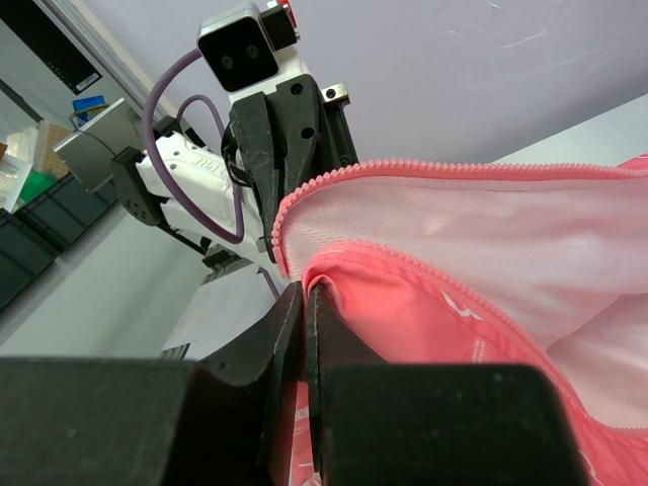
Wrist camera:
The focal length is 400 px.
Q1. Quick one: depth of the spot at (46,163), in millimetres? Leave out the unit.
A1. 2322

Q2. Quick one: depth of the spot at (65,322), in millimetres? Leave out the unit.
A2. 2077

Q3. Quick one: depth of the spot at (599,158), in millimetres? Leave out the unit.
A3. 510

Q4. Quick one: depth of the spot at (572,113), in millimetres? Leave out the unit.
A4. 612

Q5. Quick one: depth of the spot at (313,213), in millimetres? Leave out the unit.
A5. 175

